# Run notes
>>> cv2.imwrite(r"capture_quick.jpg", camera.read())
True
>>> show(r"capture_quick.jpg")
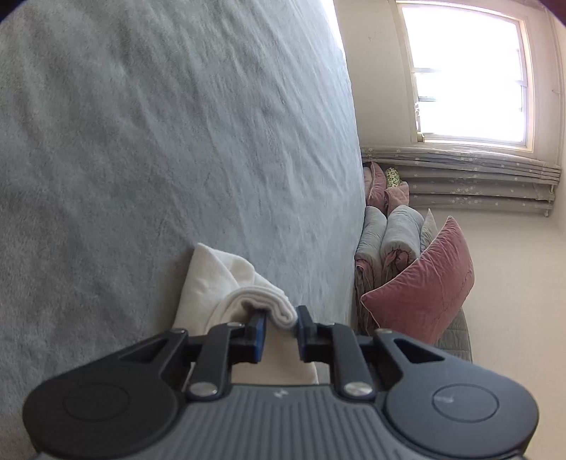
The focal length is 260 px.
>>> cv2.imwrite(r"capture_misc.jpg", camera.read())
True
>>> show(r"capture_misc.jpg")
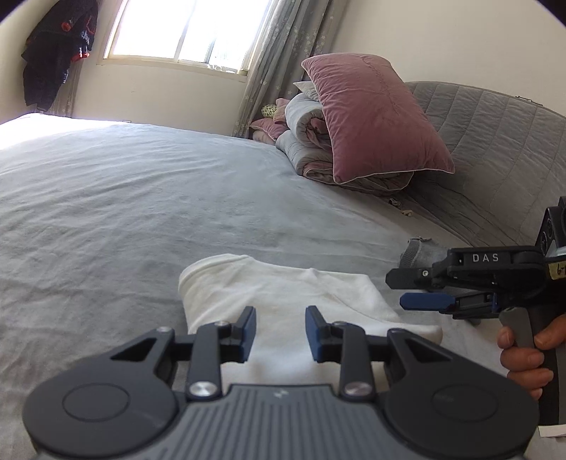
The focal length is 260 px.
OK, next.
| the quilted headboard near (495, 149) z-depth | 67 centimeters |
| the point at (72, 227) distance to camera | 26 centimeters |
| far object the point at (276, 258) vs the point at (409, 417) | The point at (276, 258) |
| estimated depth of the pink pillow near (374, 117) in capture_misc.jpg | 70 centimeters |
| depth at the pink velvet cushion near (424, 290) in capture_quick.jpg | 86 centimeters |
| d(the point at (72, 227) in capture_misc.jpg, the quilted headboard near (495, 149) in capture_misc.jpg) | 118 centimeters |
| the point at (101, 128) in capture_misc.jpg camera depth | 84 centimeters |
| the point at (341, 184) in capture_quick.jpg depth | 67 centimeters |
